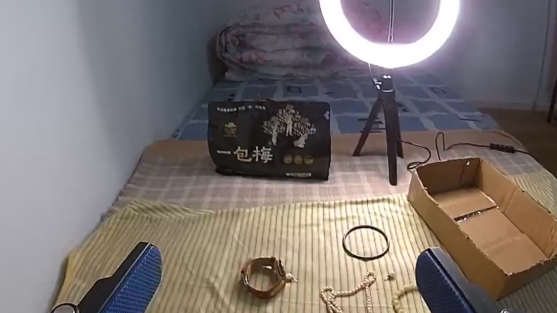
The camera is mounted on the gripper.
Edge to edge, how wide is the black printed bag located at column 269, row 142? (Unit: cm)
14.7 centimetres.
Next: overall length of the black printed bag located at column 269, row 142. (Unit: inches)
9.4 inches.
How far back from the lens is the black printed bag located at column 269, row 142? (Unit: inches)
23.2 inches.
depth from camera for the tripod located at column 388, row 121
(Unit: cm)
57.3 centimetres.
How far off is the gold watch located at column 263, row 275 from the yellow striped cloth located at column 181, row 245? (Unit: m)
0.137 metres.
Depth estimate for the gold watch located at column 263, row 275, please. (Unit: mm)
401 millimetres.
